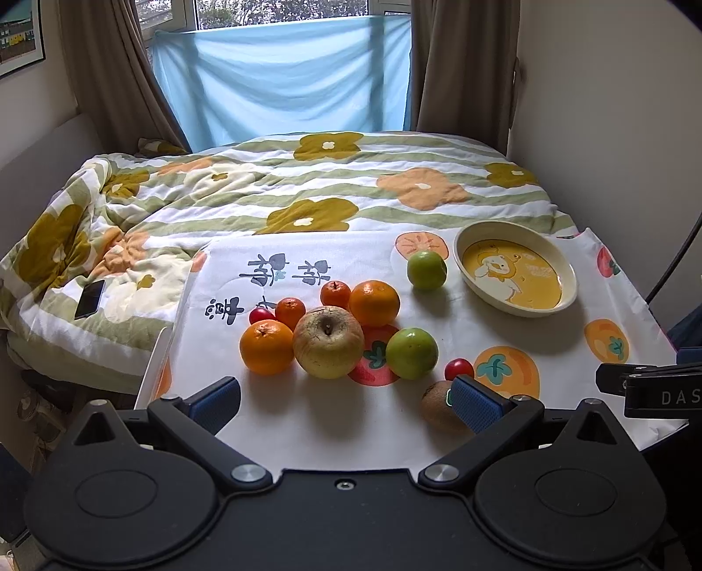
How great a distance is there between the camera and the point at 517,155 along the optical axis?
1322 mm

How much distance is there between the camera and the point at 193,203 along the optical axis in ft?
3.243

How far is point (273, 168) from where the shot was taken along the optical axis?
1126 mm

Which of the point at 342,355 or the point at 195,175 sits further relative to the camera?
the point at 195,175

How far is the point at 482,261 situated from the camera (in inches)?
18.08

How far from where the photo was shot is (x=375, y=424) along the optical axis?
12.15 inches

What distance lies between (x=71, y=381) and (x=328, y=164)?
109.6 centimetres

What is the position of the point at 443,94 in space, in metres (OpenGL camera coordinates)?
(0.471, 1.005, -1.285)

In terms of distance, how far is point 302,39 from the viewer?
1.188m

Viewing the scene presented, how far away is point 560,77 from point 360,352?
4.486 feet

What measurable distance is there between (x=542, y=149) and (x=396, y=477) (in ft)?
5.027

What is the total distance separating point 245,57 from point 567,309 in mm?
1683

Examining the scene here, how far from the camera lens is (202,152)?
1265 millimetres

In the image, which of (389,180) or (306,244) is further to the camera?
(389,180)

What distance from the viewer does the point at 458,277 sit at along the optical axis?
0.445 m

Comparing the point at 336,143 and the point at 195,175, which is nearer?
the point at 195,175

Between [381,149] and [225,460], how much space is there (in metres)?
1.282

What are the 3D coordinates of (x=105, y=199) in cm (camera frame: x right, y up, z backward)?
(-86.6, 37.8, -90.0)

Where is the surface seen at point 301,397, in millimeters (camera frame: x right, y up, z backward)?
(-46, -97, -331)

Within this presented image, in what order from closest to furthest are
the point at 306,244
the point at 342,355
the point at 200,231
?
1. the point at 342,355
2. the point at 306,244
3. the point at 200,231

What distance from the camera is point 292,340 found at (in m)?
0.321

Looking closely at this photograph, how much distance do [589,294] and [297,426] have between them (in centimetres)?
47.2

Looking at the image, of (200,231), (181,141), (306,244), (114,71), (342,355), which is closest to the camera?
(342,355)
